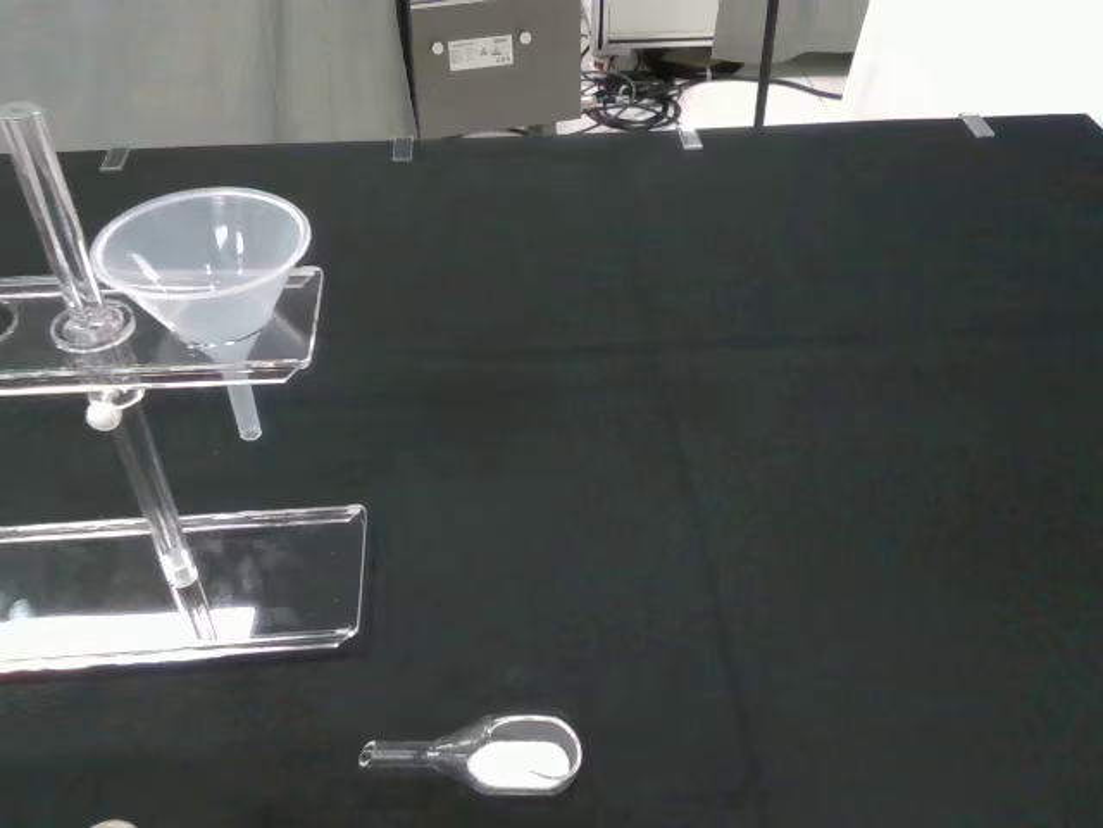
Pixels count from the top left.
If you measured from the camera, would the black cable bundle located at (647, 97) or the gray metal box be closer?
The gray metal box

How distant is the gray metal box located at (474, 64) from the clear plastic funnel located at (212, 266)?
Around 132.2 centimetres

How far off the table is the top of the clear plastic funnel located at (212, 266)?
Around 22.4 centimetres

